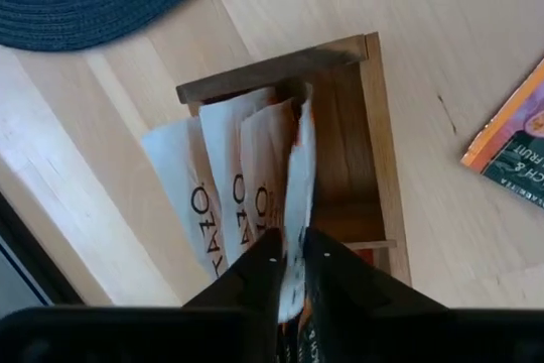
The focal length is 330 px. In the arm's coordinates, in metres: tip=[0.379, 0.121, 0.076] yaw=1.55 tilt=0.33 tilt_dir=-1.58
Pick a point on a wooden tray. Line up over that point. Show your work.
Wooden tray: at (358, 201)
Spot straight below the gripper: (330, 174)
Offset right in the picture ≈ 0.016 m
Offset up in the picture ≈ -0.014 m
Picture right, in the arm's axes = (cos(yaw), sin(yaw)) = (cos(1.55), sin(1.55)) = (0.021, 1.000)
Picture up, in the arm's axes = (-sin(yaw), cos(yaw)) = (-1.000, 0.021)
Move = offset right × picture right + offset up × picture up = 0.016 × (0.021, 1.000) + (-0.014) × (-1.000, 0.021) = (0.014, 0.016) m
Target = tip + move = (0.379, 0.121) + (0.014, 0.016) = (0.393, 0.137) m
Length of the move = √(0.014² + 0.016²) = 0.021 m
Already lined up (within 0.02 m)? 0.021 ≥ 0.02, so no
